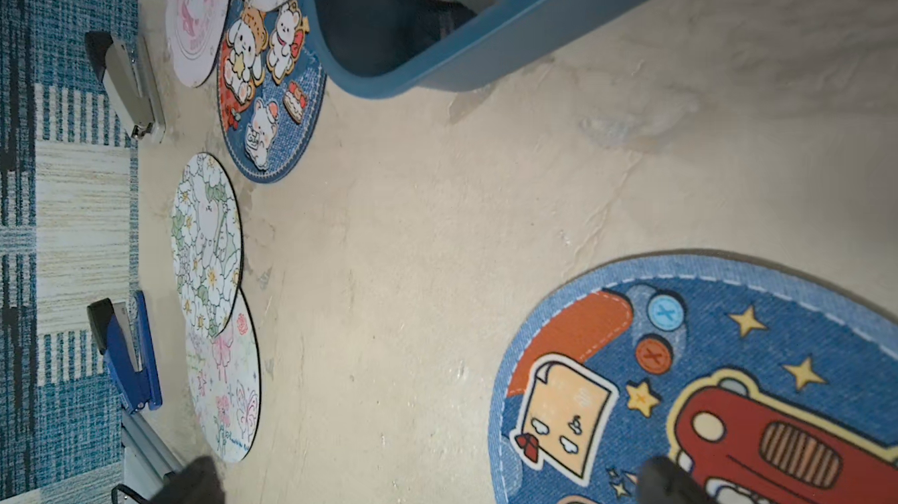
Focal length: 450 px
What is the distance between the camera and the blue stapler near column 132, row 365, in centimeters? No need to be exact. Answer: Around 59 centimeters
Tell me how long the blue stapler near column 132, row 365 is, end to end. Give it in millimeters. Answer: Around 137 millimeters
